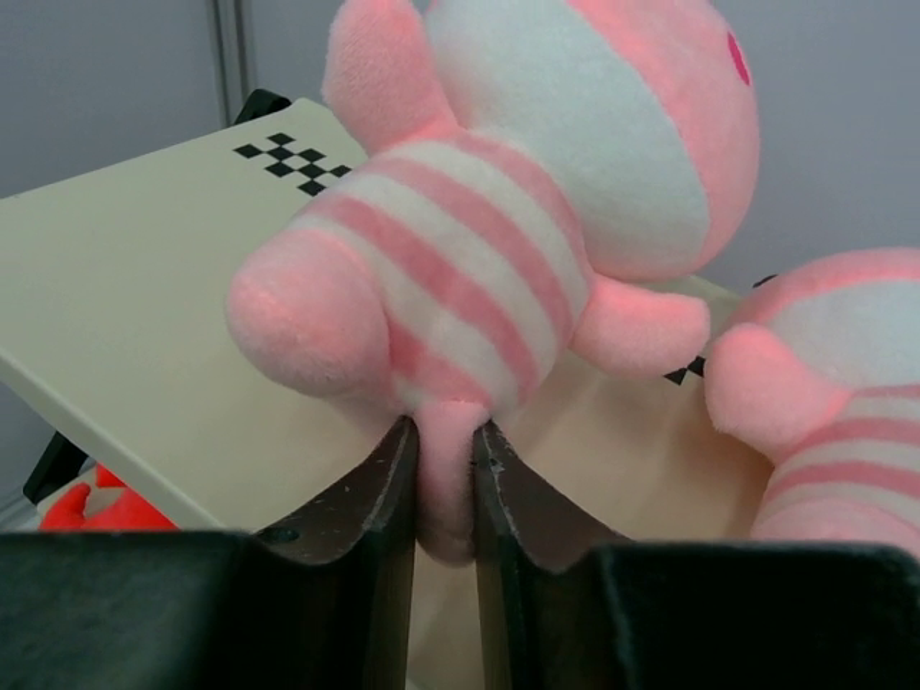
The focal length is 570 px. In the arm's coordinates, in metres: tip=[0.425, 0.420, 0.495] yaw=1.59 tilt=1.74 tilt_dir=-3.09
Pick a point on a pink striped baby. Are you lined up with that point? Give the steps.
Pink striped baby: at (488, 214)
Spot straight below the gripper: (445, 426)
Error right in the image ≈ 0.001 m
Error up in the image ≈ 0.019 m
Image right, in the arm's axes = (cos(yaw), sin(yaw)) = (cos(1.59), sin(1.59)) = (-0.019, 1.000)
Image up, in the arm's axes = (-sin(yaw), cos(yaw)) = (-1.000, -0.019)
Move = error right · image right + error up · image up = 0.001 · (-0.019, 1.000) + 0.019 · (-1.000, -0.019) = (-0.019, 0.001) m
Goal = tip + move = (0.425, 0.420) + (-0.019, 0.001) = (0.406, 0.421) m
Length of the move = √((-0.019)² + 0.001²) = 0.019 m
Lined up (within 0.02 m)? 0.019 < 0.02, so yes
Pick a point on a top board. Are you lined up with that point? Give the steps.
Top board: at (130, 345)
Spot straight below the gripper: (445, 426)
Error right in the image ≈ -0.109 m
Error up in the image ≈ 0.053 m
Image right, in the arm's axes = (cos(yaw), sin(yaw)) = (cos(1.59), sin(1.59)) = (-0.019, 1.000)
Image up, in the arm's axes = (-sin(yaw), cos(yaw)) = (-1.000, -0.019)
Move = error right · image right + error up · image up = -0.109 · (-0.019, 1.000) + 0.053 · (-1.000, -0.019) = (-0.051, -0.110) m
Goal = tip + move = (0.425, 0.420) + (-0.051, -0.110) = (0.374, 0.310) m
Length of the move = √((-0.051)² + (-0.110)²) = 0.121 m
Lined up (within 0.02 m)? 0.121 ≥ 0.02, so no
